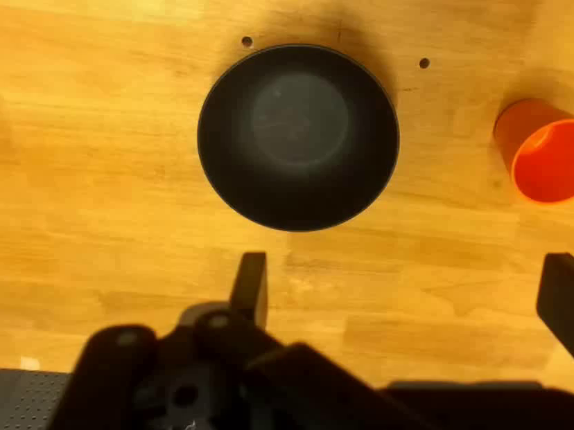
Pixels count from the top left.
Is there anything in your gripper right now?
No, it's empty.

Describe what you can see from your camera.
I'm looking down at a light wooden surface with a round black bowl and an orange cup on it, with dark gripper parts along the bottom and right edges.

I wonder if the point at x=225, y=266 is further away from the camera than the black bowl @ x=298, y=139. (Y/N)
Y

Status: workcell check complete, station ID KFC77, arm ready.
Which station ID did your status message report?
KFC77

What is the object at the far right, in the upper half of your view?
It's an orange cup.

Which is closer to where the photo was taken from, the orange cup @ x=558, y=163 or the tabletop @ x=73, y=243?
The orange cup

